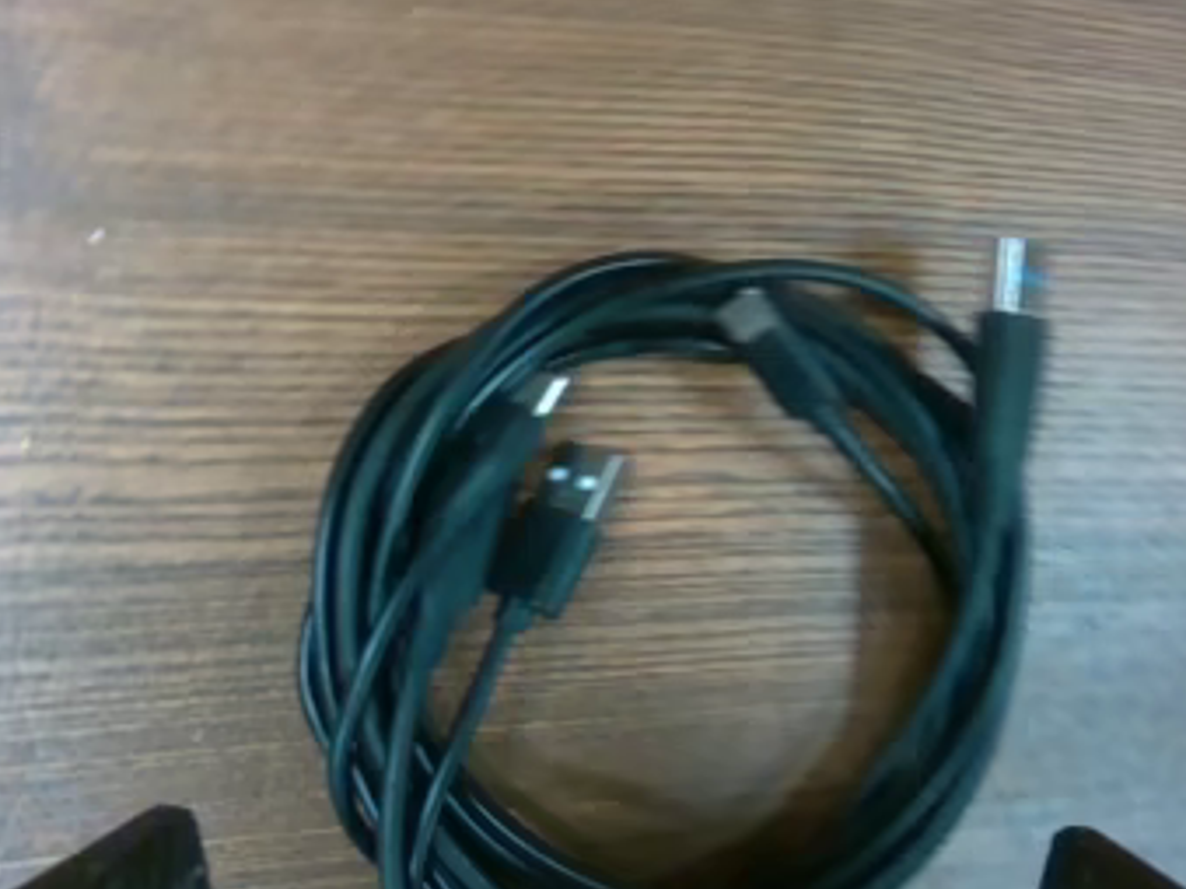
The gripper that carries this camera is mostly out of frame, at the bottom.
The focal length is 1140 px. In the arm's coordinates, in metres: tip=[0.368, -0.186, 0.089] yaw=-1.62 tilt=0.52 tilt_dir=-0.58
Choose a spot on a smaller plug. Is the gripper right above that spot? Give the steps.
Smaller plug: at (547, 544)
Going straight down, the gripper lands at: (475, 679)
Offset right in the image ≈ 0.011 m
Offset up in the image ≈ 0.022 m
Image right, in the arm's axes = (cos(yaw), sin(yaw)) = (cos(-1.62), sin(-1.62)) = (-0.049, -0.999)
Image up, in the arm's axes = (-sin(yaw), cos(yaw)) = (0.999, -0.049)
Move = offset right · image right + offset up · image up = 0.011 · (-0.049, -0.999) + 0.022 · (0.999, -0.049) = (0.021, -0.012) m
Goal = tip + move = (0.368, -0.186) + (0.021, -0.012) = (0.389, -0.198) m
Length of the move = √(0.021² + (-0.012)²) = 0.024 m
Lined up (within 0.02 m)? 0.024 ≥ 0.02, so no
